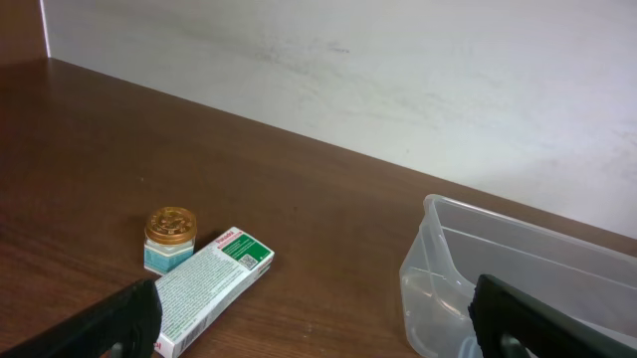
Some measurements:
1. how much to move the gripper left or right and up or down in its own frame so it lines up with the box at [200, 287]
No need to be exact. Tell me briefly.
Go 9 centimeters left and 11 centimeters down.
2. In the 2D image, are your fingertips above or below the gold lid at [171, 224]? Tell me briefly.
In the 2D image, the fingertips are below the gold lid at [171, 224].
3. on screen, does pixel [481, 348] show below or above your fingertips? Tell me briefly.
Pixel [481, 348] appears below the fingertips in the picture.
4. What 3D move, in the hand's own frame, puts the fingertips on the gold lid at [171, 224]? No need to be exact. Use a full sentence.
Move the gripper 12 centimeters left, 8 centimeters down and 15 centimeters forward.
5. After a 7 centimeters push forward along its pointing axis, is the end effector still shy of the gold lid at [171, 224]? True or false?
true
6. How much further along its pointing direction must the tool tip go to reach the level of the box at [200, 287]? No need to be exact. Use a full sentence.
In the gripper's forward direction, the gap from the tips to the box at [200, 287] measures 12 centimeters.
